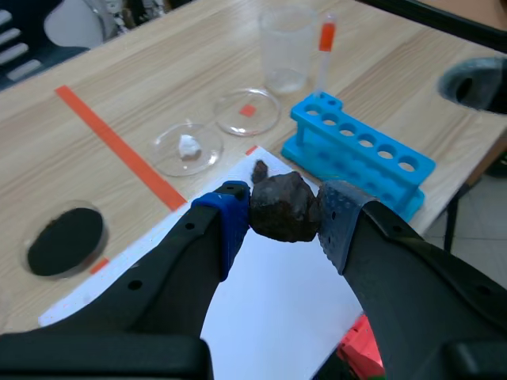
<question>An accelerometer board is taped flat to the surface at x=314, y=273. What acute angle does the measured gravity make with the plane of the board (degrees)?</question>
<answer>89</answer>
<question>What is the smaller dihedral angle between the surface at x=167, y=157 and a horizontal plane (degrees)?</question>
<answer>0</answer>
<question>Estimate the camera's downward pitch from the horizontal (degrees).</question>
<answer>54</answer>
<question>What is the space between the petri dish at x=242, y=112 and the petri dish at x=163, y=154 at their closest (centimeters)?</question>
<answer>1.2</answer>
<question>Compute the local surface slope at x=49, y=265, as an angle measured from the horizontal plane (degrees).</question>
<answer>2</answer>
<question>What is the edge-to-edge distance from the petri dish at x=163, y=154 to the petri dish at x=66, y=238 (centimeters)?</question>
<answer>8.2</answer>
